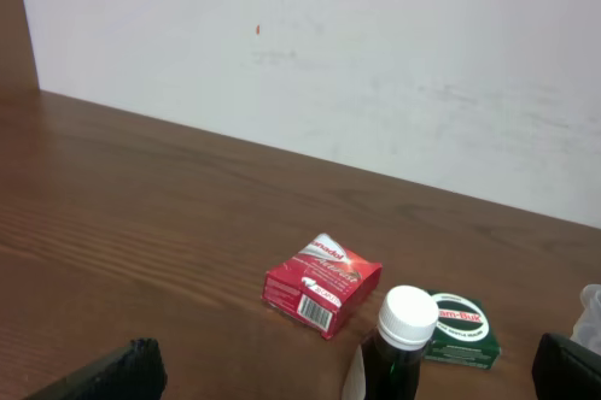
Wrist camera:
> what's the camera-frame offset from the red box at (319, 284) to the bottle at (383, 374) (left/right, up/down, forward/back)?
0.040 meters to the right; 0.031 meters down; 0.104 meters back.
> In this photo, with respect to the red box at (319, 284), does the white cap at (410, 309) appear left or right?
Right.
> Would you say the white cap at (410, 309) is closer to the viewer than the red box at (319, 284), or farther from the viewer?
Closer.
